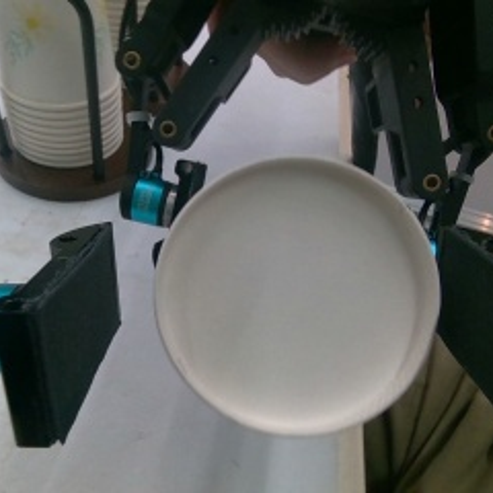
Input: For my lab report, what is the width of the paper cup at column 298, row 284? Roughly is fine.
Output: approx. 5 cm
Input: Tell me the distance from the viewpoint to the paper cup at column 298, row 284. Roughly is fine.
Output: approx. 9 cm
